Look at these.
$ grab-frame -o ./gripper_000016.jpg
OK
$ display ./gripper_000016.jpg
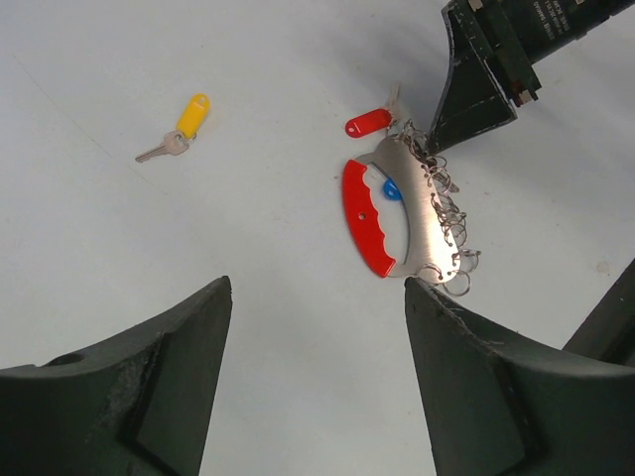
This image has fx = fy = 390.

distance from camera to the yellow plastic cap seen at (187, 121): 38.0 cm.
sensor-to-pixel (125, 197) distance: 36.5 cm.
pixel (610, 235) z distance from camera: 35.9 cm.
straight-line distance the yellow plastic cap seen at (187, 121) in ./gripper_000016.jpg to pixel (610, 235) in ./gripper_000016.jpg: 41.8 cm.
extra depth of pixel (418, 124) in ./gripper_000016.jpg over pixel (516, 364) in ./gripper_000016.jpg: 32.3 cm.
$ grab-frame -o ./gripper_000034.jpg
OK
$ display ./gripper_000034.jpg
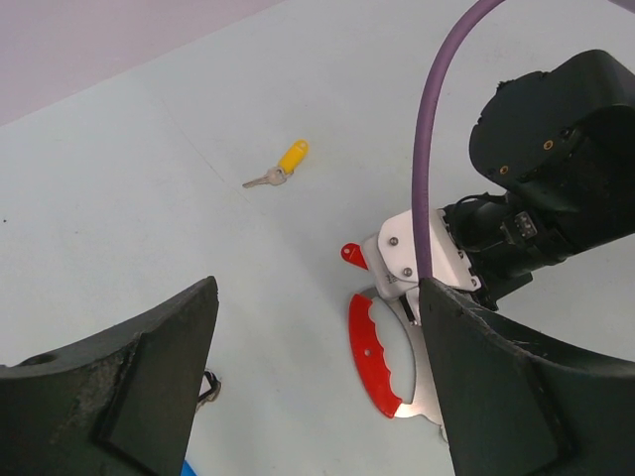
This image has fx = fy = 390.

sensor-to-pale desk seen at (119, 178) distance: 48.0 cm.
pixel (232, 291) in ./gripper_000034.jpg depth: 40.2 cm.
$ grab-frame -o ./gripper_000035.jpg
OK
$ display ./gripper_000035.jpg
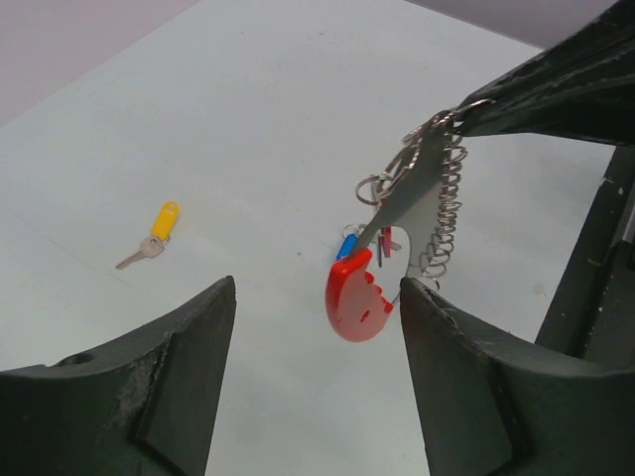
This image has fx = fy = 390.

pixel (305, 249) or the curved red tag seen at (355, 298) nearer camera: The curved red tag seen at (355, 298).
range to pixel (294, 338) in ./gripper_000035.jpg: 37.7 cm.
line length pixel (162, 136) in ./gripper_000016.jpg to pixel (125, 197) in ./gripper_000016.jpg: 7.3 cm.
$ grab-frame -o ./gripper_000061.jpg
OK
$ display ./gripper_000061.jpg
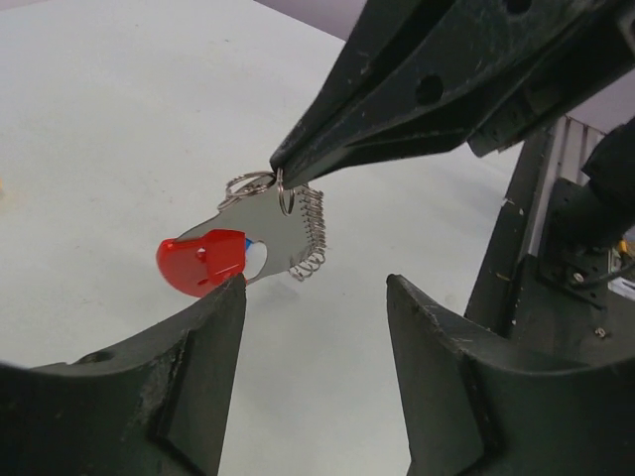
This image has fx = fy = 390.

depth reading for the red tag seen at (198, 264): 19.6 cm.
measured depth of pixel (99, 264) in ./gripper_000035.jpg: 41.6 cm.
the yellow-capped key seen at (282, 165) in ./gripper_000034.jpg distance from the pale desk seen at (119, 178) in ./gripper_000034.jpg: 20.5 cm.
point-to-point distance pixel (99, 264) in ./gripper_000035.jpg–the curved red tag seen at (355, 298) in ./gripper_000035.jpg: 36.2 cm.
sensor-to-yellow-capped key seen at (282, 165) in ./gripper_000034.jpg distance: 47.1 cm.
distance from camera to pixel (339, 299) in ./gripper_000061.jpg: 33.1 cm.
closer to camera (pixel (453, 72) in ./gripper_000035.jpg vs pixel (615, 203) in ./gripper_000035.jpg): Pixel (615, 203) in ./gripper_000035.jpg.
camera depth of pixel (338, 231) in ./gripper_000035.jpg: 44.0 cm.
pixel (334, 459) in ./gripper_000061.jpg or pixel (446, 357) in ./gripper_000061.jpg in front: Pixel (446, 357) in ./gripper_000061.jpg.
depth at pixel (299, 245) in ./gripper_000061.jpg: 22.0 cm.
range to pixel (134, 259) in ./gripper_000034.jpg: 42.5 cm.
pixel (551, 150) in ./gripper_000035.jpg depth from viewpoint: 50.6 cm.
